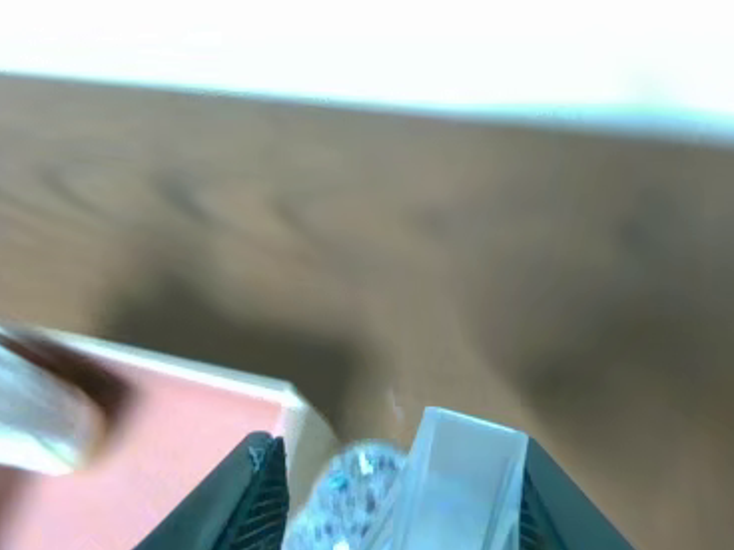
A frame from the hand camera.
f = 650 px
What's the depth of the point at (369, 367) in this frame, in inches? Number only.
16.4
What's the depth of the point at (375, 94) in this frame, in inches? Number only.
19.5
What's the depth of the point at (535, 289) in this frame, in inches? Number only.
16.6
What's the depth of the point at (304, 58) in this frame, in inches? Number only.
18.8
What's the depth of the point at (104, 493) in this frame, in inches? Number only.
15.9
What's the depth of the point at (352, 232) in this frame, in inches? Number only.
18.1
